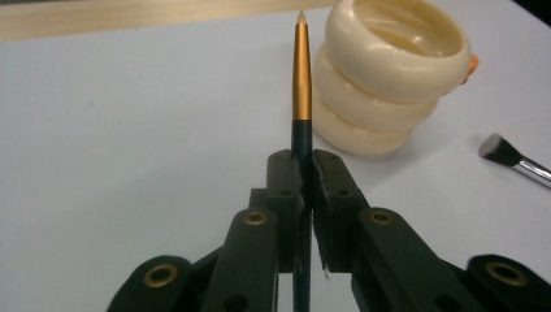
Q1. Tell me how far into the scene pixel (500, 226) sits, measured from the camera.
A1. approximately 23cm

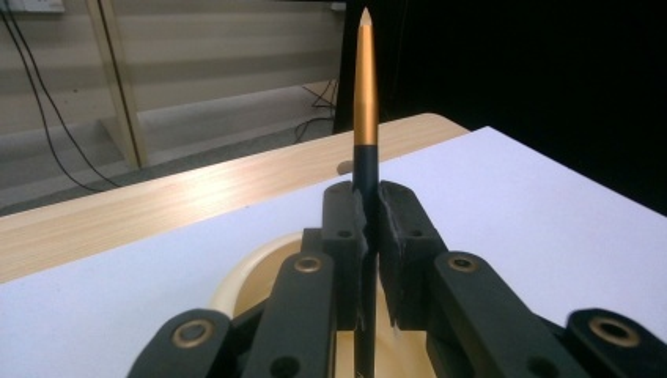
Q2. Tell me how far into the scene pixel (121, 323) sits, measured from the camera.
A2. approximately 20cm

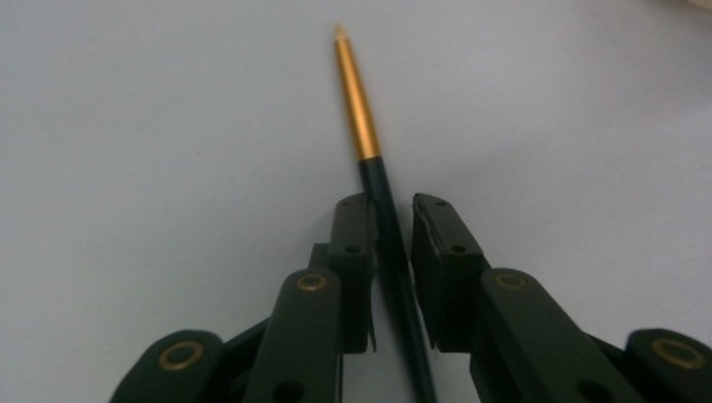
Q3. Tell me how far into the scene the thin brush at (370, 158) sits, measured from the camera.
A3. approximately 11cm

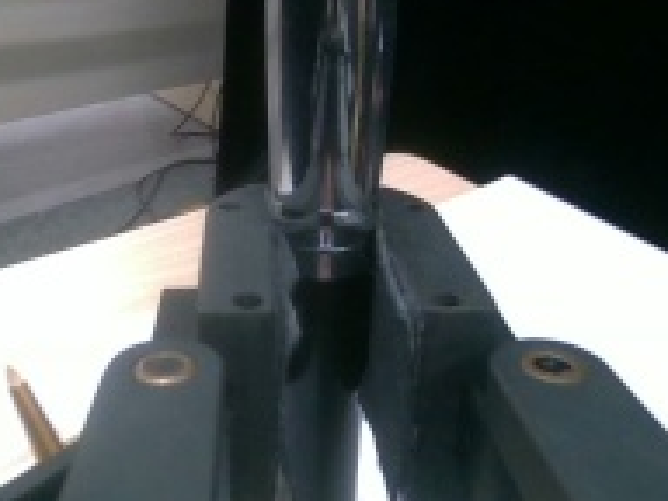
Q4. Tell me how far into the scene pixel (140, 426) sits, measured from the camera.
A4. approximately 6cm

